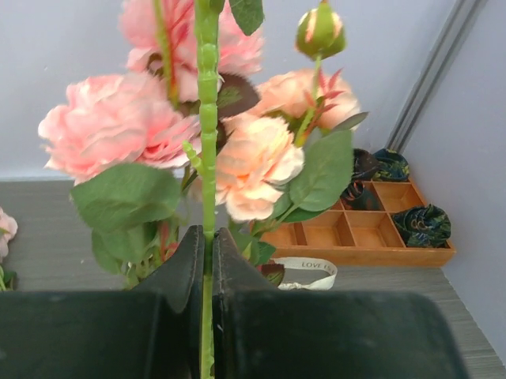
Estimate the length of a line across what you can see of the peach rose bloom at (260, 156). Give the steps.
Physical size ~ 5.9 cm
Endpoints: (252, 219), (265, 118)
Size in the image = sqrt((265 - 252)**2 + (219 - 118)**2) = 102 px
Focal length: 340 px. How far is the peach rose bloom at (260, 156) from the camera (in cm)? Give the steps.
Distance from the camera = focal length * physical size / size in the image = 340 * 5.9 / 102 = 19.7 cm
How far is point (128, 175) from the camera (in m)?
0.135
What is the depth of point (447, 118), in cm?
62.5
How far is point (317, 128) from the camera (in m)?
0.210
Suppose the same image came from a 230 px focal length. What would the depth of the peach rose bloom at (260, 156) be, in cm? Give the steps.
Distance from the camera = focal length * physical size / size in the image = 230 * 5.9 / 102 = 13.3 cm
